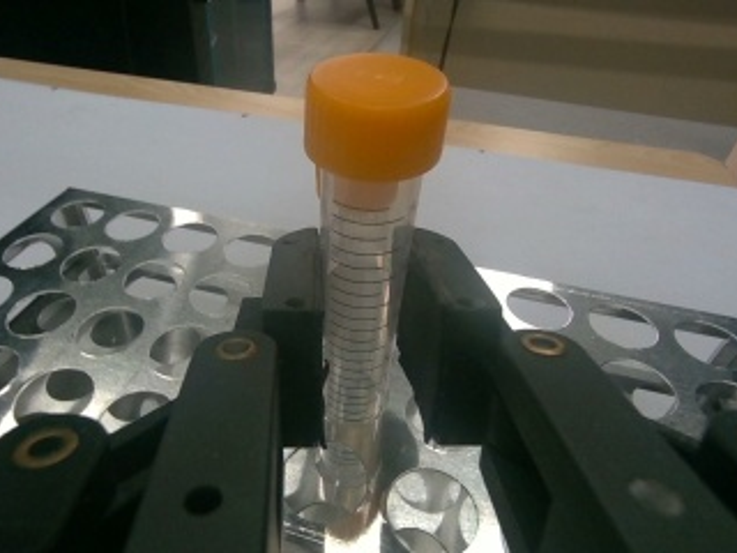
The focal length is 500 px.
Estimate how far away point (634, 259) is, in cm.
28.6
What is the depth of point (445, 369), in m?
0.080
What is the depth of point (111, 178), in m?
0.346
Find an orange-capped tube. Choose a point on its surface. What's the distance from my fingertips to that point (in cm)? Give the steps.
Where the fingertips would meet: pixel (363, 314), depth ≈ 11.2 cm
Orange-capped tube: pixel (376, 107), depth ≈ 6.1 cm
Ahead = object depth − fingertip depth = 6.1 − 11.2 = -5.1 cm
Right of the fingertips ≈ -0.2 cm
Down from the fingertips ≈ -2.9 cm
Distance = √(ahead² + right² + down²) = √((-5.1)² + (-0.2)² + (-2.9)²) = 5.9 cm
